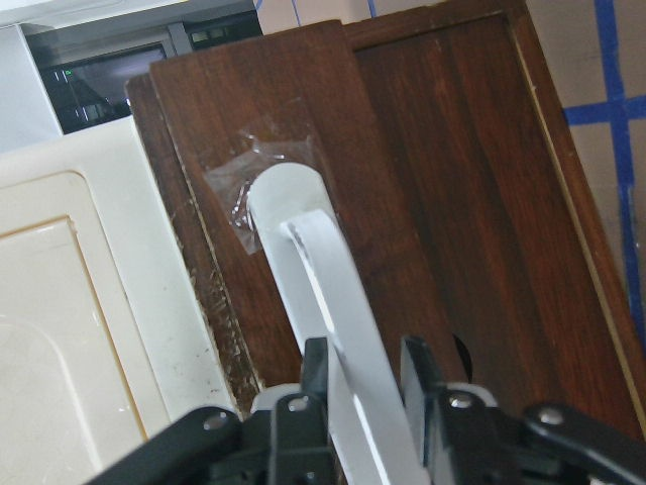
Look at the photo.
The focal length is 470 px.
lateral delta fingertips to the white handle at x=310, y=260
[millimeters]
19 millimeters left
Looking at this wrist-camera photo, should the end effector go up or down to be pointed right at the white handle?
up
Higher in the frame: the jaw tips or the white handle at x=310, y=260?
the white handle at x=310, y=260
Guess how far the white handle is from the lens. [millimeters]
roughly 169 millimeters
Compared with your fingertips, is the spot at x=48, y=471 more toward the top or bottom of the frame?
bottom
